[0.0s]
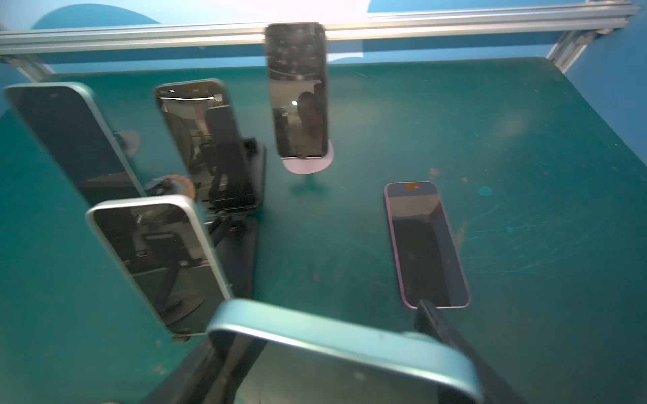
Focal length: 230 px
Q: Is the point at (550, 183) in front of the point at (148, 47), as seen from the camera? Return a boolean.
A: True
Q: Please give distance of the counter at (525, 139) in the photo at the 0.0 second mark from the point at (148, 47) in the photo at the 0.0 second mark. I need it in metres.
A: 0.702 meters.
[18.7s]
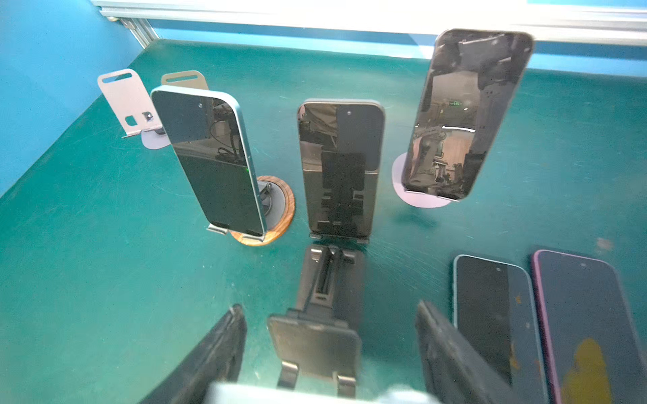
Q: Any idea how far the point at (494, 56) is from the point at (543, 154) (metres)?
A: 0.212 meters.
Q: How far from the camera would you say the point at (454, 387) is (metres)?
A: 0.066 meters.
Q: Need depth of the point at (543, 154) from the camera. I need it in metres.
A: 0.307 meters.
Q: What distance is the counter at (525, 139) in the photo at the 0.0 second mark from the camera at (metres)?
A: 0.359 meters.
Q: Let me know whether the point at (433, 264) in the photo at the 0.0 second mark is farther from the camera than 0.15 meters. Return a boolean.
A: True
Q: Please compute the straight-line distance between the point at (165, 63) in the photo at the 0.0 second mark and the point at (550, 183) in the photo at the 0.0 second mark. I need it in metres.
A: 0.756 meters.
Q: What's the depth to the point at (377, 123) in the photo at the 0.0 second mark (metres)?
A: 0.395 meters.
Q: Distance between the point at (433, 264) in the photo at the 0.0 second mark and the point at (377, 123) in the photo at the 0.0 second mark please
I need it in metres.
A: 0.231 meters.
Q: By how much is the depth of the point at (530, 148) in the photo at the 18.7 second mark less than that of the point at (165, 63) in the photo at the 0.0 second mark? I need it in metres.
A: 0.206 meters.
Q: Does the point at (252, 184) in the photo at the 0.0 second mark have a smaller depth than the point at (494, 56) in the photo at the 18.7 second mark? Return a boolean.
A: False
